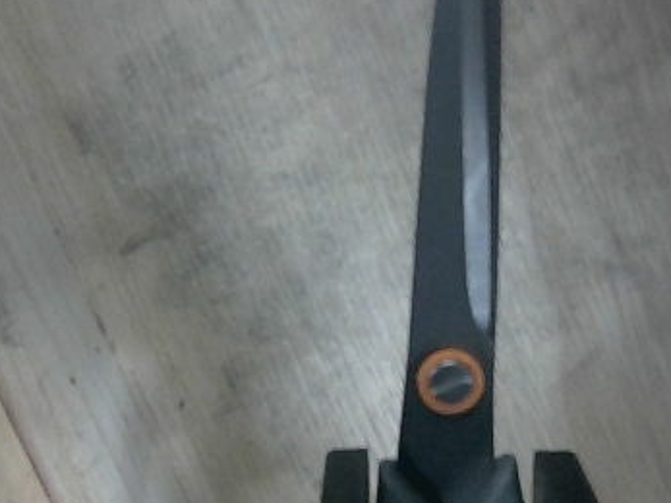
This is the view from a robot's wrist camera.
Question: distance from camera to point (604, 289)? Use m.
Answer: 0.217 m

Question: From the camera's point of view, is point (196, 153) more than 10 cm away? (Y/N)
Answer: Y

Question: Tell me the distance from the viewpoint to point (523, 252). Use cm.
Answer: 21.7 cm

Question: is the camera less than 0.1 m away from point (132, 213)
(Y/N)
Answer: N

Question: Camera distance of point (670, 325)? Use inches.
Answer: 8.5 in

